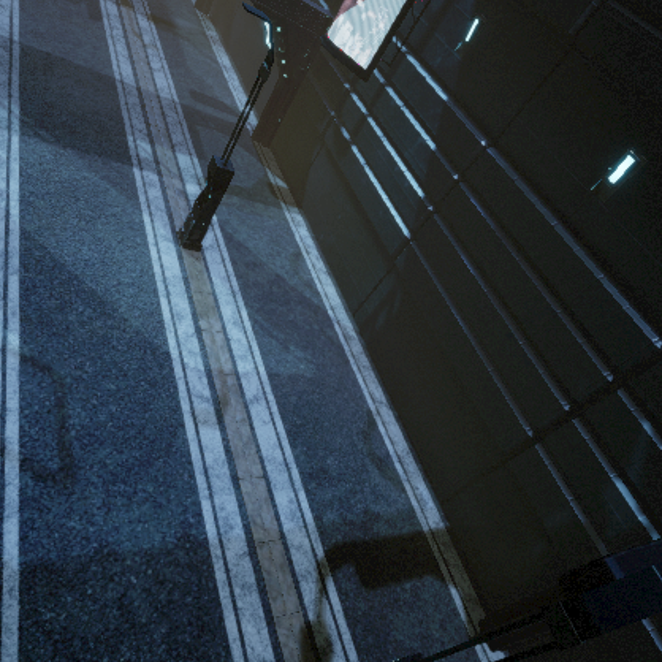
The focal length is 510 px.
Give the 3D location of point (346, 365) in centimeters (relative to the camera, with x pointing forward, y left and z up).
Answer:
(1363, -38, -95)

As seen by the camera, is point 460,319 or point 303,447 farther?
point 460,319

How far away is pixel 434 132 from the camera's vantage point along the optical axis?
43.3 ft

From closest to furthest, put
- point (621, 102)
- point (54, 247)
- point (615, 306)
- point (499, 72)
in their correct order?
point (615, 306) → point (621, 102) → point (54, 247) → point (499, 72)

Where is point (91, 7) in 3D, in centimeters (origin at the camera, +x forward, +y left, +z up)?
(2013, 935, 1249)

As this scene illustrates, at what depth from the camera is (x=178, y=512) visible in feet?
27.6

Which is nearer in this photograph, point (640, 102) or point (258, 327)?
point (640, 102)

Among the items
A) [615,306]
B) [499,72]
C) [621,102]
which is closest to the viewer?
[615,306]

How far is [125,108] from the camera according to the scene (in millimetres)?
16424

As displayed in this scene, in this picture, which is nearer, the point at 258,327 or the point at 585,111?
the point at 585,111

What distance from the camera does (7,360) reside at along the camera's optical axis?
8607 mm

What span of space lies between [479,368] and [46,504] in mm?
8689

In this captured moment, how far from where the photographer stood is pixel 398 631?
359 inches

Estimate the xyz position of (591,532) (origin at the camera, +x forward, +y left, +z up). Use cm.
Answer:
(901, -464, -363)

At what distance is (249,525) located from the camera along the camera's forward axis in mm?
8965

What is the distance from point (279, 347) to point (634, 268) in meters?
7.64

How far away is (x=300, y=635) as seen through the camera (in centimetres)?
807

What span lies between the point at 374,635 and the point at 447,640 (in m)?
1.73

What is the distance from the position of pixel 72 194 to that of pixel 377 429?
9467mm

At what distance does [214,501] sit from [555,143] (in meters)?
9.76

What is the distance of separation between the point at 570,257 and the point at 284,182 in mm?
11690

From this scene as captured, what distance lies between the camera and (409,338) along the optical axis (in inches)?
526

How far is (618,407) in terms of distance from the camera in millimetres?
8917
